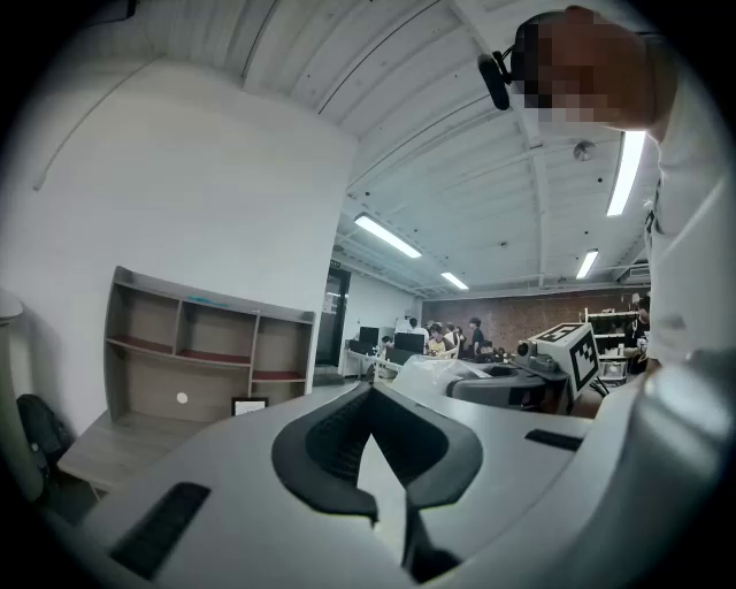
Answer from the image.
How far is it from the spot at pixel x=383, y=377 over to the spot at pixel x=422, y=181? [meters] Digits only.
3.15
How far is it from the spot at pixel x=501, y=232 over to the spot at pixel x=345, y=261? [meters] Digits only.
3.05
How far is it from the spot at pixel x=289, y=368 over to the spot at pixel x=397, y=268? [meters] Digits only.
3.51
Depth to the spot at pixel x=345, y=261, please. [meters] Digits only.
3.77
What's the depth of the spot at pixel x=397, y=268 in this frame? [meters] Digits only.
4.01
